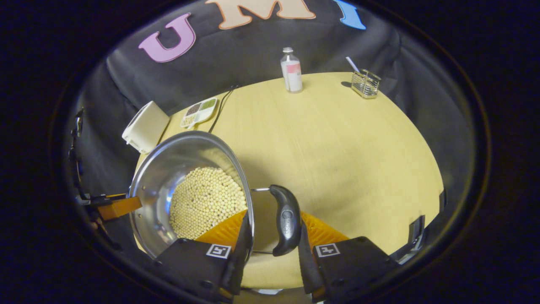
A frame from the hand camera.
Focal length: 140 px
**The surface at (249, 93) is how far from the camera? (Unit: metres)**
0.501

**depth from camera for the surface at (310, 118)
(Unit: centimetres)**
36.0

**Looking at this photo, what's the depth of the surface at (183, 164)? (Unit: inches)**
8.7

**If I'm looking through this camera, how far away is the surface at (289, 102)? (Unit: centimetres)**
41.8

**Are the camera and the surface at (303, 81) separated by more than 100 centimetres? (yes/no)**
no

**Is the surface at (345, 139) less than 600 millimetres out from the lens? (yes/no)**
yes

